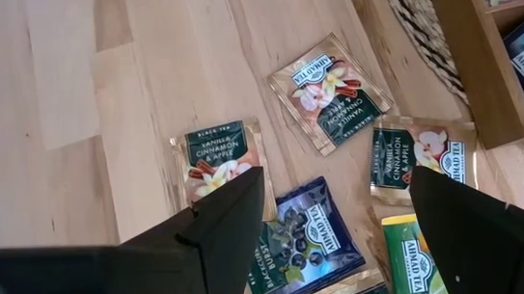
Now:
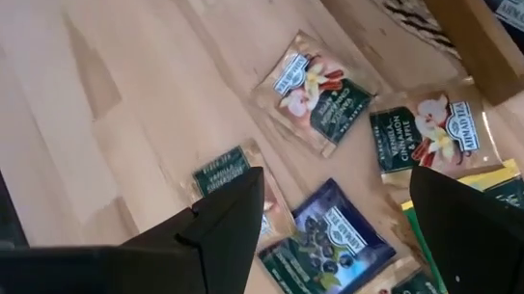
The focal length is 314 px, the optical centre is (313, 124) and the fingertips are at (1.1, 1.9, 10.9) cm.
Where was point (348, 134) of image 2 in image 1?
[350, 140]
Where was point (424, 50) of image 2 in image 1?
[437, 88]
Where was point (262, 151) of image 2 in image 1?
[262, 132]
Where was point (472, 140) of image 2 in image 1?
[459, 178]
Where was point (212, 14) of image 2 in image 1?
out of view
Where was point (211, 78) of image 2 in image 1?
[232, 49]
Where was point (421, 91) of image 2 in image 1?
[426, 122]
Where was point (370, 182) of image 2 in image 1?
[357, 191]
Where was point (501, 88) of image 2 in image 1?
[501, 133]
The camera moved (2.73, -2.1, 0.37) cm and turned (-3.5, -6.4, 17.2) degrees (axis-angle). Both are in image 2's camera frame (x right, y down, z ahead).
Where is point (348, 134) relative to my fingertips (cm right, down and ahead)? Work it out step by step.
Match in image 1: (350, 140)
Lens distortion: small
Without the rotation = (350, 140) rotated by (3.5, 6.4, -17.2) degrees = (386, 104)
Parallax in x = 386 - 348 = 38 px
Pixels from centre = 386 - 313 = 73 px
Depth = (focal length * move right - pixels from centre * move ahead) / parallax = (314 * 2.73 - 73 * 0.37) / 38 = (857.22 - 27.01) / 38 = 830.21 / 38 = 21.8 cm
Right of the camera = (x - centre x) * depth / focal length = (348 - 313) * 21.8 / 314 = 2.4 cm
Down from the camera = (y - centre y) * depth / focal length = (134 - 124) * 21.8 / 314 = 0.7 cm
From the fingertips = (right, down, depth) - fingertips = (2.4, 0.7, 21.8) - (1.1, 1.9, 10.9) = (1.3, -1.2, 10.9) cm
If I closed now, would that point be between the fingertips? no
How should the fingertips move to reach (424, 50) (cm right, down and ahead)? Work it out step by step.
Match in image 1: (437, 88)
Lens distortion: small
Without the rotation = (437, 88) rotated by (3.5, 6.4, -17.2) degrees = (460, 23)
Parallax in x = 460 - 424 = 36 px
Pixels from centre = 460 - 313 = 147 px
Depth = (focal length * move right - pixels from centre * move ahead) / parallax = (314 * 2.73 - 147 * 0.37) / 36 = (857.22 - 54.39) / 36 = 802.83 / 36 = 22.3 cm
Right of the camera = (x - centre x) * depth / focal length = (424 - 313) * 22.3 / 314 = 7.9 cm
Down from the camera = (y - centre y) * depth / focal length = (50 - 124) * 22.3 / 314 = -5.3 cm
From the fingertips = (right, down, depth) - fingertips = (7.9, -5.3, 22.3) - (1.1, 1.9, 10.9) = (6.8, -7.2, 11.4) cm
If I closed now, would that point be between the fingertips? no
